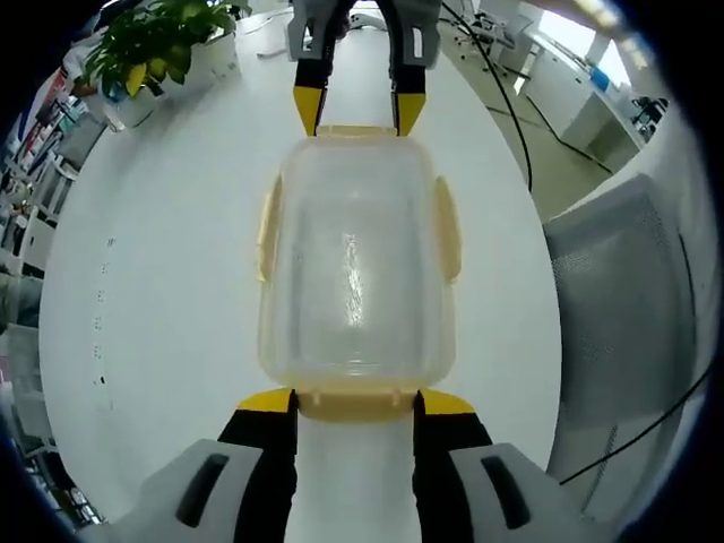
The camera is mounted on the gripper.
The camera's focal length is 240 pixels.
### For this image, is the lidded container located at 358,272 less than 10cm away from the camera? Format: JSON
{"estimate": false}

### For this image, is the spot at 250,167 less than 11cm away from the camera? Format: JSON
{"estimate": false}

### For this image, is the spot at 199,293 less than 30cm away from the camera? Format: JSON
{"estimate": true}

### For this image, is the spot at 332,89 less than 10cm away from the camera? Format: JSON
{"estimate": false}

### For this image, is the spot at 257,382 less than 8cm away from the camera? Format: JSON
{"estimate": false}

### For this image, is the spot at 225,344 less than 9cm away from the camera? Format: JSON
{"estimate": false}

